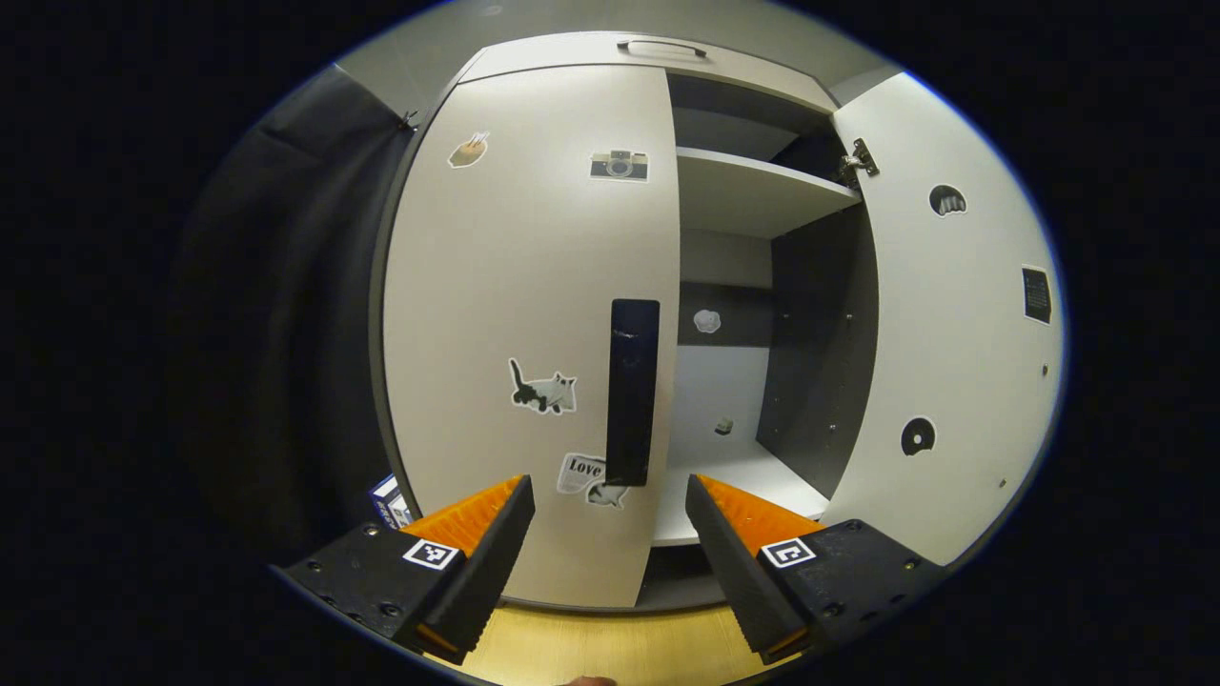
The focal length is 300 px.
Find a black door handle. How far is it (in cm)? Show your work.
Position in the image: (633, 312)
Edges: (608, 391), (653, 393)
Size in pixels = sqrt((653 - 608)^2 + (393 - 391)^2) = 45 px
Real size: about 2.8 cm
Distance = focal length * real size / size in pixels = 300 * 2.8 / 45 = 18.7 cm
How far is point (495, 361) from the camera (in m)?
0.220
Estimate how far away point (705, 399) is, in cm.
52.2
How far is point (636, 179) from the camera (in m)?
0.204
